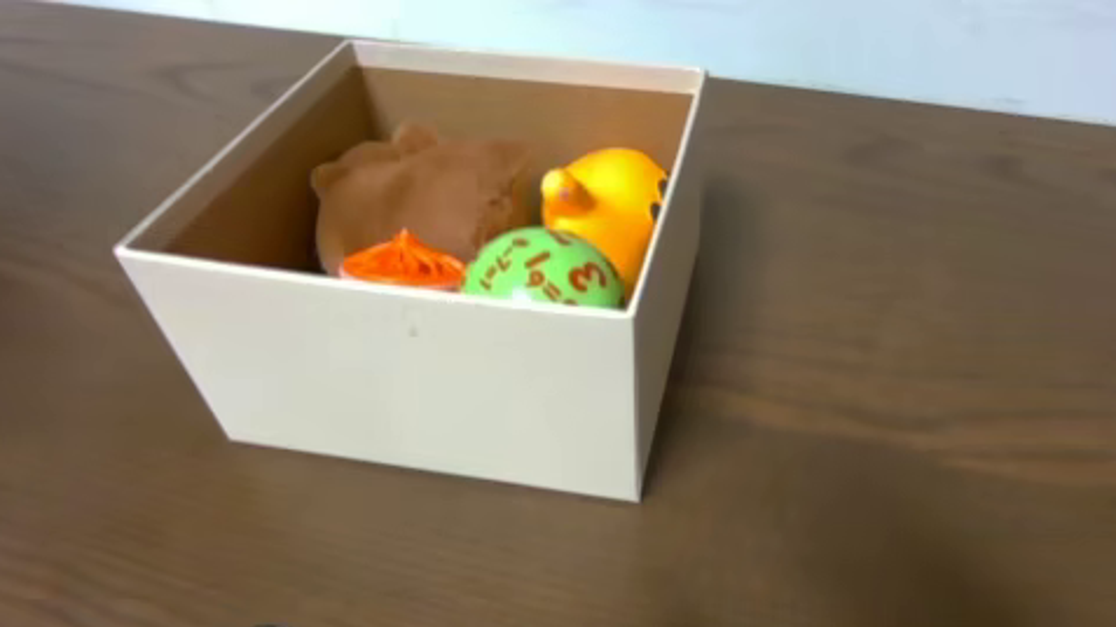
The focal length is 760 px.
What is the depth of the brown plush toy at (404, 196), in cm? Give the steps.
Physical span ≈ 8.9 cm
Edge pixels: (322, 205), (519, 184)
Span in pixels = sqrt((519 - 322)^2 + (205 - 184)^2) = 198 px
Distance from the camera = focal length * physical span / span in pixels = 760 * 8.9 / 198 = 34.2 cm
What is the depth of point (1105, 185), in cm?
48.6
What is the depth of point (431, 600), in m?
0.28
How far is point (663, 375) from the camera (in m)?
0.33
